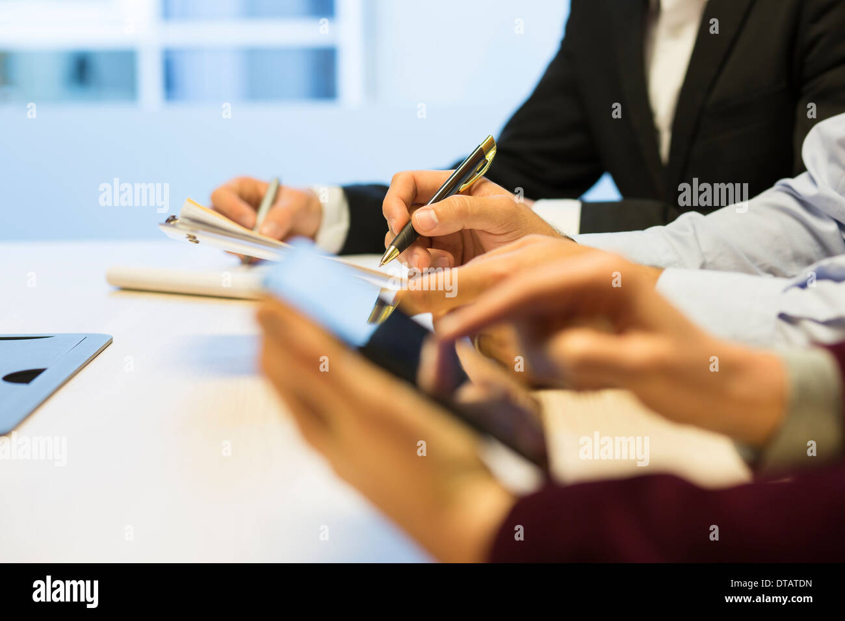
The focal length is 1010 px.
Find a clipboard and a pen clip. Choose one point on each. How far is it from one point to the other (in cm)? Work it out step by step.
Clipboard: at (250, 241), depth ~ 70.4 cm
Pen clip: at (482, 165), depth ~ 80.7 cm
Difference across the image ~ 18.1 cm
Depth difference = 80.7 - 70.4 = 10.3 cm
Straight-line distance = sqrt(difference across the image**2 + depth difference**2) = sqrt(18.1**2 + 10.3**2) = 20.8 cm
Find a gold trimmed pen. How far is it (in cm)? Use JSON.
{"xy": [444, 191], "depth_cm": 79.8}
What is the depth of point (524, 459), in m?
0.516
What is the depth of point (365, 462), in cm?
42.7
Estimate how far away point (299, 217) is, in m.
0.961
